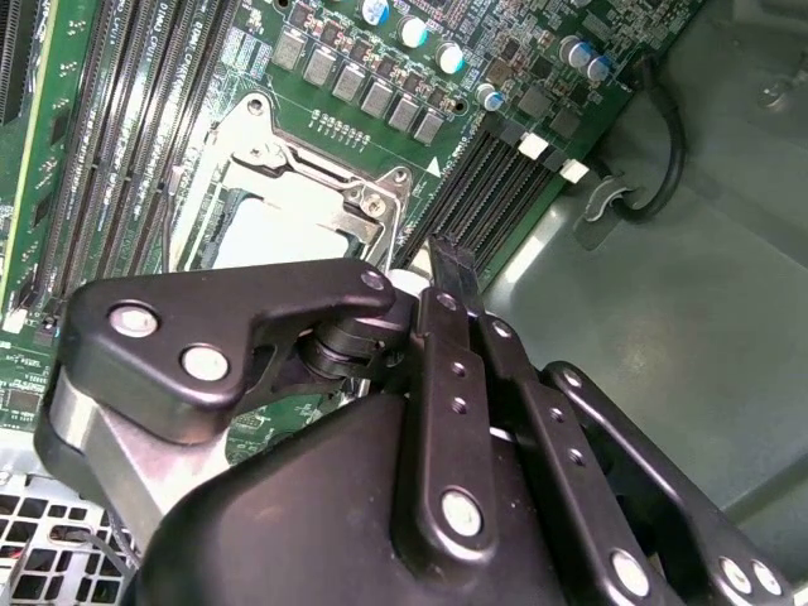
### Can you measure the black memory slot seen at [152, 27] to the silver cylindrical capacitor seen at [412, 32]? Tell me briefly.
~7.7 centimeters

